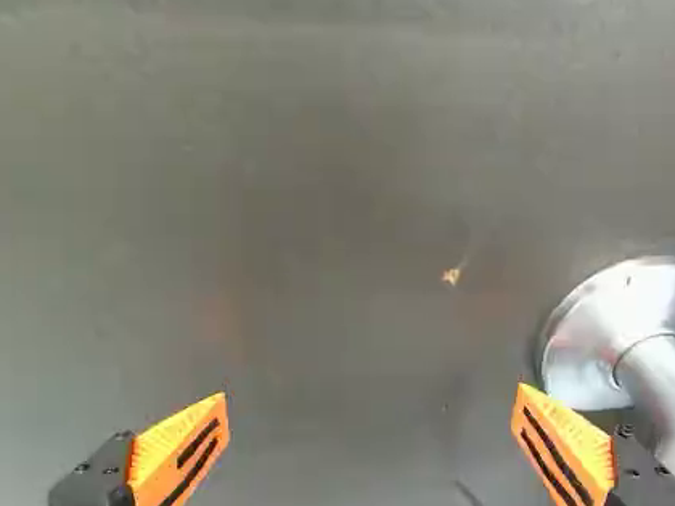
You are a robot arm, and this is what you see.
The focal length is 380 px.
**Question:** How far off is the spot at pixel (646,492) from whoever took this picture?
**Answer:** ~9.2cm.

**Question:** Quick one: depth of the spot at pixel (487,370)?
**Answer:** ~17.6cm.

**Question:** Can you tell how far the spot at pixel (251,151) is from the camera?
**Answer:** ~14.4cm.

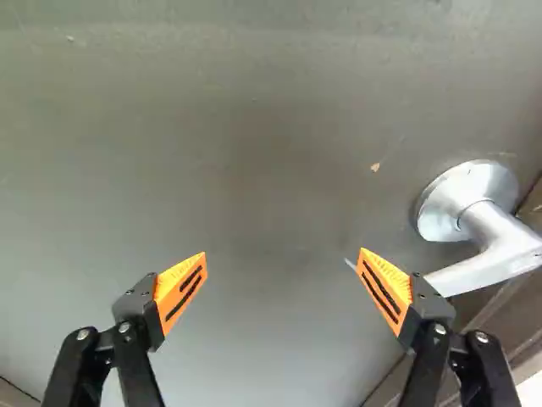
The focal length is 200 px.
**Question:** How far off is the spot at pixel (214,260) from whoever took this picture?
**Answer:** ~22.0cm.

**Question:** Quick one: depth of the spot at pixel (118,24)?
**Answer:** ~12.0cm.

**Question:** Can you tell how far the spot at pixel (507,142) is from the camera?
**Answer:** ~15.5cm.

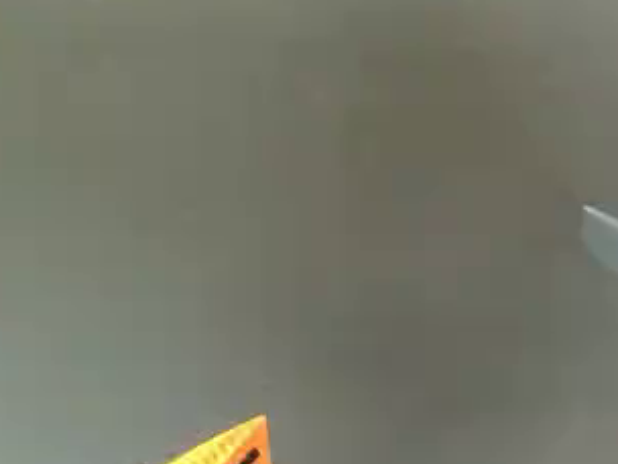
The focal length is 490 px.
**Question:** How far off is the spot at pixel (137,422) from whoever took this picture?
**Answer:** ~30.8cm.

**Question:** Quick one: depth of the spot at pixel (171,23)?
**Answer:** ~21.3cm.

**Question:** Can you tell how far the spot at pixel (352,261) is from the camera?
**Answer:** ~23.2cm.

